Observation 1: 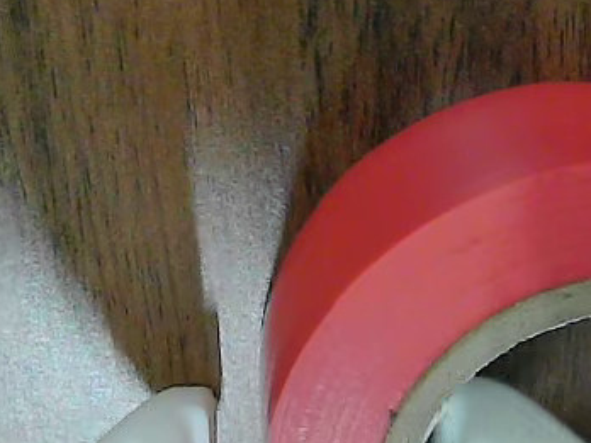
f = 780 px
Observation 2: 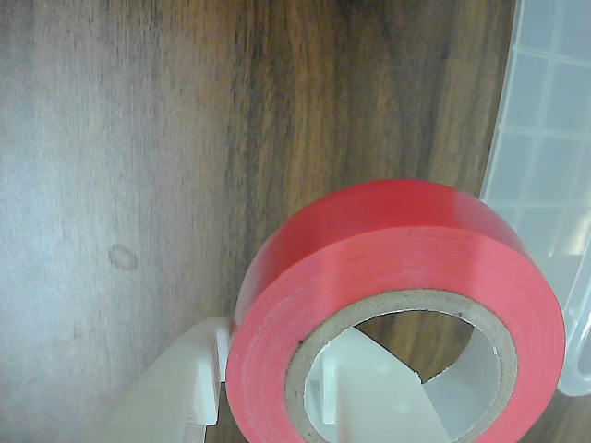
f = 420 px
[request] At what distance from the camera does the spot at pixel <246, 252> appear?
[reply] That's 21.2 cm.
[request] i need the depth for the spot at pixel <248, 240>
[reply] Somewhere near 21.0 cm.
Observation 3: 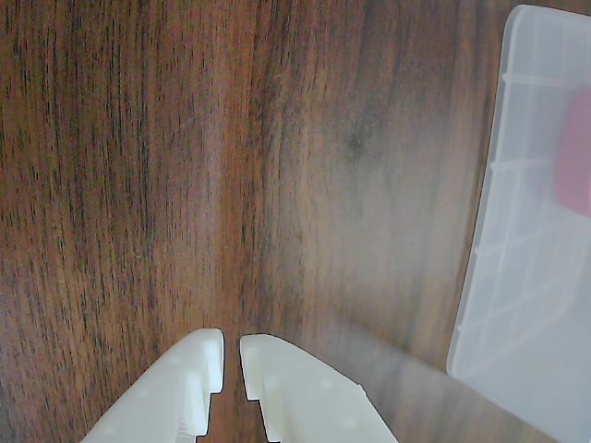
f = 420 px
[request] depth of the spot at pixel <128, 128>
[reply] About 12.8 cm.
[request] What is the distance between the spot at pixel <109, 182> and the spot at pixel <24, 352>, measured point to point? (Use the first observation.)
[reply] They're about 3.6 cm apart.
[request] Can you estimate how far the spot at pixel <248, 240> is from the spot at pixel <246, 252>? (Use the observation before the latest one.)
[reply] My estimate is 0.7 cm.
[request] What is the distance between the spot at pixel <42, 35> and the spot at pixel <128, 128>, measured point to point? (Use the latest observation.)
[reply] About 4.5 cm apart.
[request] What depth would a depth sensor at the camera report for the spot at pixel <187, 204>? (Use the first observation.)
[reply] Depth: 11.7 cm.
